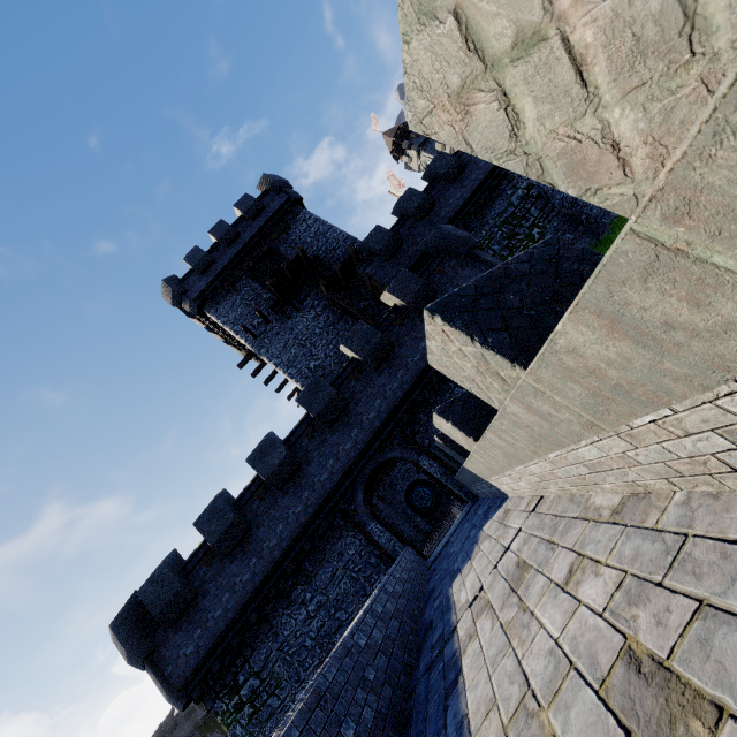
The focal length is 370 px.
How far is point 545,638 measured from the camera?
240 cm

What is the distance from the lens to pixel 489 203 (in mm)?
20641

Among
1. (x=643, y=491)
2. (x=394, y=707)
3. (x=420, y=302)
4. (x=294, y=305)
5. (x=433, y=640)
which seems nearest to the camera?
(x=643, y=491)

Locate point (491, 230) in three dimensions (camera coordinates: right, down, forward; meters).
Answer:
(6.73, -7.55, 20.22)

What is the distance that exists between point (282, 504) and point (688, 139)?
49.5 ft

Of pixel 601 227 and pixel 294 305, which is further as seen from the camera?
pixel 294 305

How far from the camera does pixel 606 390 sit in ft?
5.65

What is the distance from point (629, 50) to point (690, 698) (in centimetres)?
204

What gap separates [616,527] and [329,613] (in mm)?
13402

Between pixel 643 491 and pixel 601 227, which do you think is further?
pixel 601 227

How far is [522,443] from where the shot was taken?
11.3ft

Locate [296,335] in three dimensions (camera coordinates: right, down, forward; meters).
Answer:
(-4.36, -1.99, 22.34)

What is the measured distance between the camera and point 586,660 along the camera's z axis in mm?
1892

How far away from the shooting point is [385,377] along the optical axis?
15102mm

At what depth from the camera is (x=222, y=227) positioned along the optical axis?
24984 mm

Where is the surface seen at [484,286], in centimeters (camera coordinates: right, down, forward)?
(98, -70, 312)

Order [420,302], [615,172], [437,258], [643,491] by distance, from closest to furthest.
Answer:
[615,172], [643,491], [420,302], [437,258]

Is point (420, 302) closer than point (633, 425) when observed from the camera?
No

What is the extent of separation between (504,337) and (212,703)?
16566mm

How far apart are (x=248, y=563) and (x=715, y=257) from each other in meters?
15.8

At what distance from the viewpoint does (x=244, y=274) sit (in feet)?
80.4

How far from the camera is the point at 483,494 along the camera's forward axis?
11.0 m

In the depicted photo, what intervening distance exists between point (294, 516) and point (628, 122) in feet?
48.5
